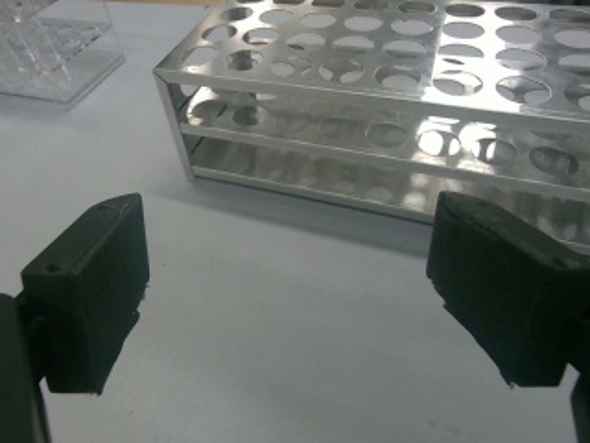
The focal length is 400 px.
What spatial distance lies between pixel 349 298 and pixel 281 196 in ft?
0.242

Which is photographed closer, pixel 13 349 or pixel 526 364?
pixel 13 349

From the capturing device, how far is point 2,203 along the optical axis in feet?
0.760

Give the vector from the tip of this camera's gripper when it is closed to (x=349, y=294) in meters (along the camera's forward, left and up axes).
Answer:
(0.075, -0.026, -0.027)

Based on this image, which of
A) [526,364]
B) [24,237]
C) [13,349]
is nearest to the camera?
[13,349]

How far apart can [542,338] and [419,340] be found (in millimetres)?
102

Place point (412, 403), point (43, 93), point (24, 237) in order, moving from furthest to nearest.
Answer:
1. point (43, 93)
2. point (24, 237)
3. point (412, 403)

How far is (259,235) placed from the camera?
21.2 centimetres

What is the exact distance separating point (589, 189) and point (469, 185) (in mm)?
43

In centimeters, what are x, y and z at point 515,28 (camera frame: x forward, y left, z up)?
(19.6, -10.3, 9.0)

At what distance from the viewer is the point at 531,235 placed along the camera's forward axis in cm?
8.1

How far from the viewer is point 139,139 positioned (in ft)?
0.888

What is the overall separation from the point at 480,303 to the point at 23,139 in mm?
312

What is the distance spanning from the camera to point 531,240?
79mm

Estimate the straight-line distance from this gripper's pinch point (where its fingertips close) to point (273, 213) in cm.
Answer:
11.1

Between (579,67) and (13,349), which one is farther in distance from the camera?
(579,67)

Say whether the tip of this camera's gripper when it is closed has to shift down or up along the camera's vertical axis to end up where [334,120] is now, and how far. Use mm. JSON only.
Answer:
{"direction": "up", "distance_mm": 52}

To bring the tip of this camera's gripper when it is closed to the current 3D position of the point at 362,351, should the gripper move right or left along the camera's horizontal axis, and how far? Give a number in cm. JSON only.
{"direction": "right", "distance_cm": 2.9}

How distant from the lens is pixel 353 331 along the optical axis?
0.577 feet

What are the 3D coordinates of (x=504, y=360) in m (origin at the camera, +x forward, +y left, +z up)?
(0.081, -0.040, -0.027)

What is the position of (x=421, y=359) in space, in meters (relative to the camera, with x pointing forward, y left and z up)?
(0.168, -0.051, -0.056)

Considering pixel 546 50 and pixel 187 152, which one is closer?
pixel 546 50

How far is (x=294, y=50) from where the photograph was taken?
0.189m

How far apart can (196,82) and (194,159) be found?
0.056m

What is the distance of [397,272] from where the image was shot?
195mm

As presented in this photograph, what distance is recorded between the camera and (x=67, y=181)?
244 millimetres

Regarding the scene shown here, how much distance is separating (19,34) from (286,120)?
213 mm
